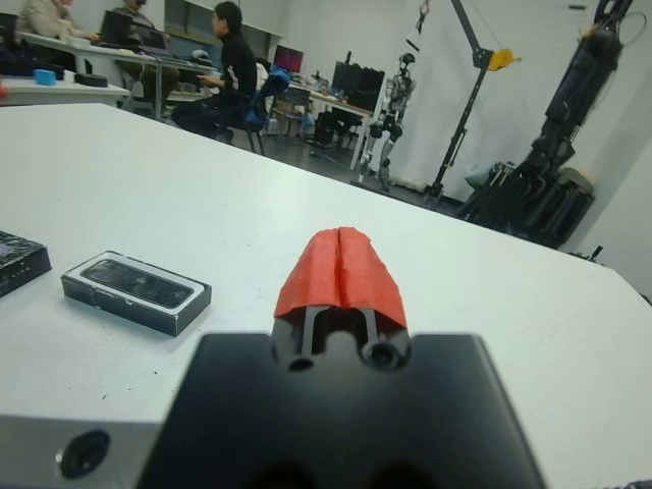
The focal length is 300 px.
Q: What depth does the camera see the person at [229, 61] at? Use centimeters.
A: Looks like 242.9 cm.
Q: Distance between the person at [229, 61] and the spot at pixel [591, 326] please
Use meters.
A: The distance is about 2.901 m.
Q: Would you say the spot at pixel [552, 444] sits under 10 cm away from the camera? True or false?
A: false
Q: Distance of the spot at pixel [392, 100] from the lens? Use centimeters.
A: That's 300.8 cm.
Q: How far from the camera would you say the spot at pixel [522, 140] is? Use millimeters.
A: 2896 mm from the camera.
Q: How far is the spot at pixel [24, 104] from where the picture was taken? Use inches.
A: It's about 32.7 in away.
